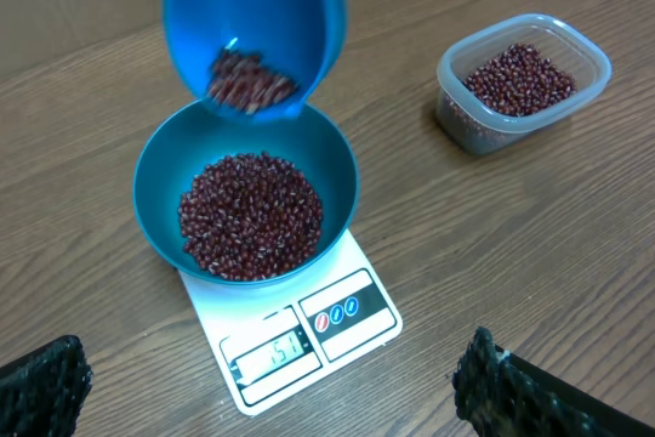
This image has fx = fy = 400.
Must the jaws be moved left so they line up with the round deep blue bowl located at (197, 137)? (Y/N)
Y
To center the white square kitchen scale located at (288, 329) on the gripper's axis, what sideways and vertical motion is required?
right by 0.01 m, then down by 0.15 m
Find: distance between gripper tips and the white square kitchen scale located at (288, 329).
~0.24 m
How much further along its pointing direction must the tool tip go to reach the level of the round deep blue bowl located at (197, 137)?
~0.27 m
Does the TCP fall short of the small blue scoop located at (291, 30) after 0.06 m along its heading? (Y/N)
Y
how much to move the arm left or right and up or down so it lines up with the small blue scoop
right by 0.01 m, then up by 0.07 m
